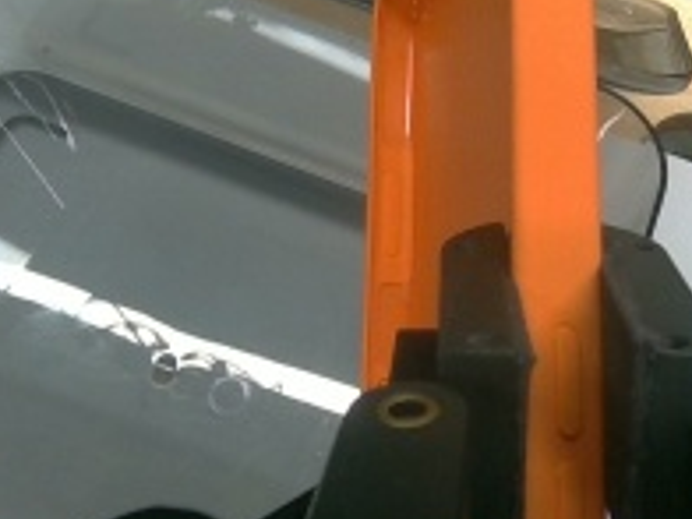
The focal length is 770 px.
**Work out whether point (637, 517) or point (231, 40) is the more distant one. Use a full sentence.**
Between point (637, 517) and point (231, 40), the one lying at greater depth is point (231, 40).

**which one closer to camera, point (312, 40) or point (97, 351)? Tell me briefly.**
Depth-wise, of point (312, 40) and point (97, 351), the nearer is point (97, 351).

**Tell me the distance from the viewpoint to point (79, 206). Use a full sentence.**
The distance between the camera and point (79, 206) comes out to 27.9 centimeters.

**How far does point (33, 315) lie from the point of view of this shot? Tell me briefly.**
The distance between the lens and point (33, 315) is 26.4 centimeters.

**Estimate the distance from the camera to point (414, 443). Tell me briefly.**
The z-distance from the camera to point (414, 443) is 6.6 centimeters.

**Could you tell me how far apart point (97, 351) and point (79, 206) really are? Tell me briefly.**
The distance separating point (97, 351) and point (79, 206) is roughly 5.3 centimeters.

